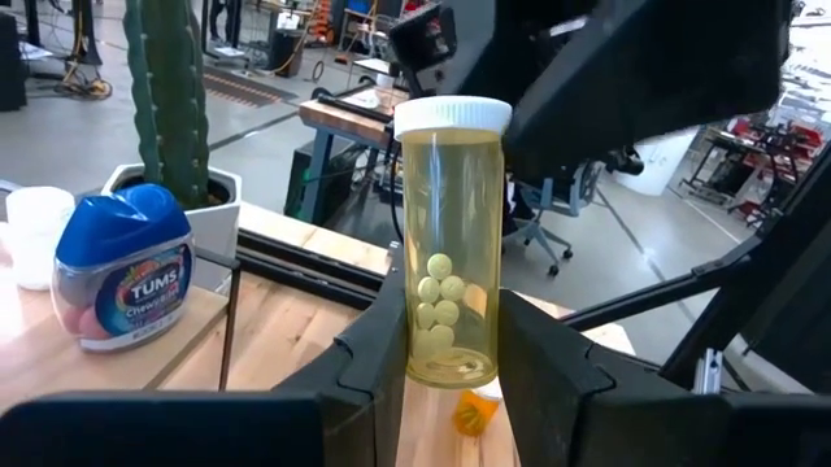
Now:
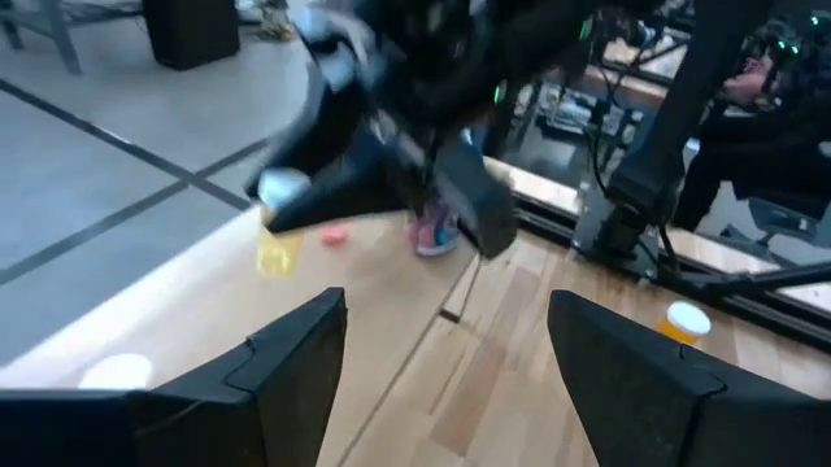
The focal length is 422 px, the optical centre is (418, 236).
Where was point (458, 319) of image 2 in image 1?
hidden
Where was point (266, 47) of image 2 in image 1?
[68, 103]
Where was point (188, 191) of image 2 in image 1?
out of view
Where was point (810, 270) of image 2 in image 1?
[591, 313]
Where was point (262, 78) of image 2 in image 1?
[55, 138]
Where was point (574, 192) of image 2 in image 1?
[385, 252]
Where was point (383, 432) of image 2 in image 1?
out of view
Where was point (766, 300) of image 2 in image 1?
hidden
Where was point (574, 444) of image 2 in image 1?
out of view
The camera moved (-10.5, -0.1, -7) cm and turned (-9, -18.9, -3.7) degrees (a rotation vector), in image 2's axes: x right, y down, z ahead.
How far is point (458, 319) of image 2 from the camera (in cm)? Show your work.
In image 1: hidden, so can't triangulate
Depth by eye ≈ 51.5 cm
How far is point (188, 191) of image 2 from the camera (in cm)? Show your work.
In image 1: out of view, so can't triangulate
Depth by eye ≈ 196.2 cm
